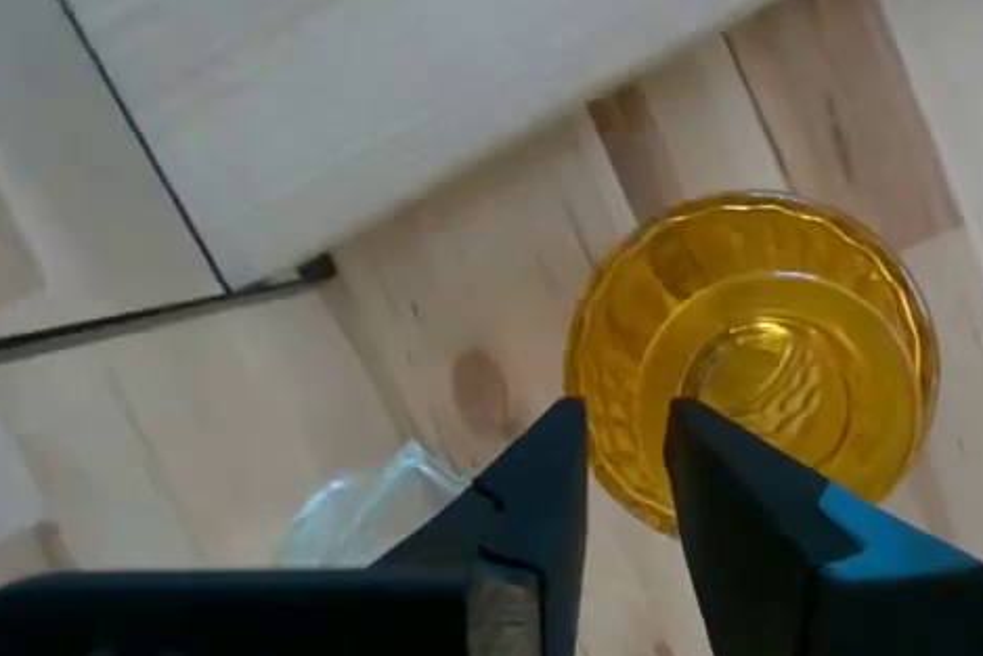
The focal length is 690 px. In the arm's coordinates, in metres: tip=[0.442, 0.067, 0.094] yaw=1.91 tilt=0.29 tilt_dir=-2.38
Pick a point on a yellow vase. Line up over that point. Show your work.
Yellow vase: pixel (755, 367)
Going straight down, the gripper lands at: (642, 411)
Error right in the picture ≈ 0.018 m
Error up in the picture ≈ 0.007 m
Picture right, in the arm's axes = (cos(yaw), sin(yaw)) = (cos(1.91), sin(1.91)) = (-0.333, 0.943)
Picture up, in the arm's axes = (-sin(yaw), cos(yaw)) = (-0.943, -0.333)
Move = error right × picture right + error up × picture up = 0.018 × (-0.333, 0.943) + 0.007 × (-0.943, -0.333) = (-0.013, 0.015) m
New position = tip + move = (0.442, 0.067) + (-0.013, 0.015) = (0.429, 0.082) m
Distance to move = √((-0.013)² + 0.015²) = 0.01985 m
Lined up to begin with (within 0.02 m)? 0.01985 < 0.02, so yes
